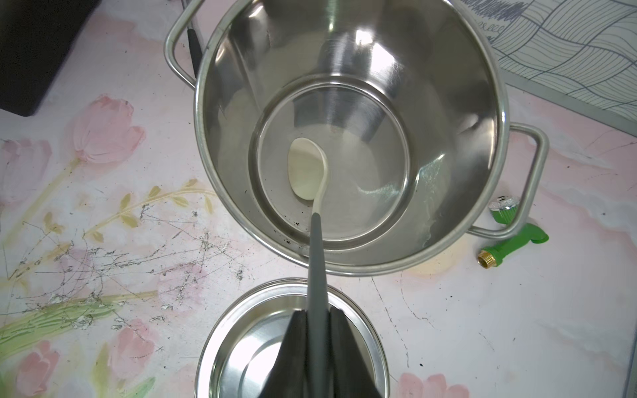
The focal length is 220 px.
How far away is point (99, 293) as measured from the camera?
0.322 m

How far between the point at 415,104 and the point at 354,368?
32.0 centimetres

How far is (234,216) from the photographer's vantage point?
0.173m

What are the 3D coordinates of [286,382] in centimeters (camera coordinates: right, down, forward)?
(-0.8, 4.7, 6.0)

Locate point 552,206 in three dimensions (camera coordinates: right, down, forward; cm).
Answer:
(37.5, 1.9, 35.2)

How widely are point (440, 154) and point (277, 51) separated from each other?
0.233m

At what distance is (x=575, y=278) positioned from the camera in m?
0.339

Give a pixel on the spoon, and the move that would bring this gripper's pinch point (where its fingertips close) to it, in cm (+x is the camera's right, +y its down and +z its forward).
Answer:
(315, 237), offset (0.0, -2.5, 4.7)

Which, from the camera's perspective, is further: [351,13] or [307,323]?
[351,13]

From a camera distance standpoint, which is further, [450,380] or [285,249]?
[450,380]

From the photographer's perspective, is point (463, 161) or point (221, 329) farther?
point (221, 329)

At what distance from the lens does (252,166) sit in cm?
33.9

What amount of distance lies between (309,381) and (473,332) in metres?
0.374

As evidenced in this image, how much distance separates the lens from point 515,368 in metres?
0.321

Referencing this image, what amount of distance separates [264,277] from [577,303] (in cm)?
47.1

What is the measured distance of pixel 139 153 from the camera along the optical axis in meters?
0.349

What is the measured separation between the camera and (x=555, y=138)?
0.367 m

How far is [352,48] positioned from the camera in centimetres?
29.7
